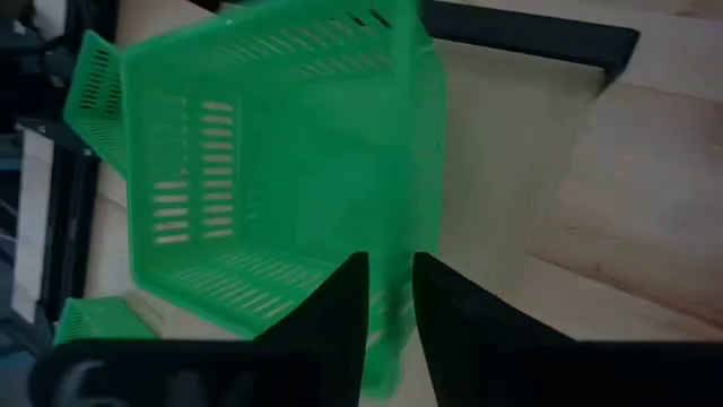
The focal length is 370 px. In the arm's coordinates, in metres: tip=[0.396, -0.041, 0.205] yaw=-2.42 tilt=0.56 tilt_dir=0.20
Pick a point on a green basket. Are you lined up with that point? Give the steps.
Green basket: pixel (285, 106)
Spot straight below the gripper: (503, 211)
Error right in the image ≈ -0.094 m
Error up in the image ≈ 0.067 m
Image right, in the arm's axes = (cos(yaw), sin(yaw)) = (cos(-2.42), sin(-2.42)) = (-0.751, -0.661)
Image up, in the arm's axes = (-sin(yaw), cos(yaw)) = (0.661, -0.751)
Move = error right × image right + error up × image up = -0.094 × (-0.751, -0.661) + 0.067 × (0.661, -0.751) = (0.115, 0.012) m
Target = tip + move = (0.396, -0.041) + (0.115, 0.012) = (0.511, -0.029) m
Length of the move = √(0.115² + 0.012²) = 0.116 m
Lined up (within 0.02 m)? 0.116 ≥ 0.02, so no
